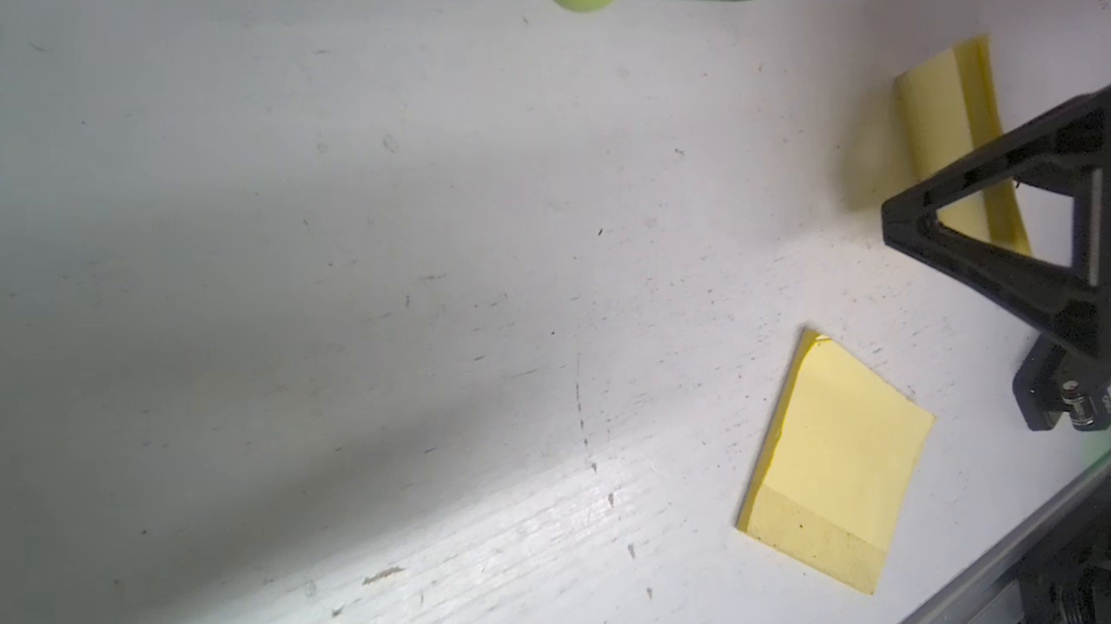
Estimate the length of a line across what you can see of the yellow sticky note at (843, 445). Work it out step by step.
True span ≈ 7.7 cm
Endpoints: (803, 562), (870, 370)
Apparent span = √((870 - 803)² + (562 - 370)²) = 203 px
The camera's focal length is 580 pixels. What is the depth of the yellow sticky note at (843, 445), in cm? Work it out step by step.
Depth = focal length · true span / apparent span = 580 · 7.7 / 203 = 22.0 cm
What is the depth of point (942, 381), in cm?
27.1
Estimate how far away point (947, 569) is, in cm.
27.5
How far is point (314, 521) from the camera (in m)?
0.149
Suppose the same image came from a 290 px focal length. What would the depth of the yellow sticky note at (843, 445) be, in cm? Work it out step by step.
Depth = focal length · true span / apparent span = 290 · 7.7 / 203 = 11.0 cm
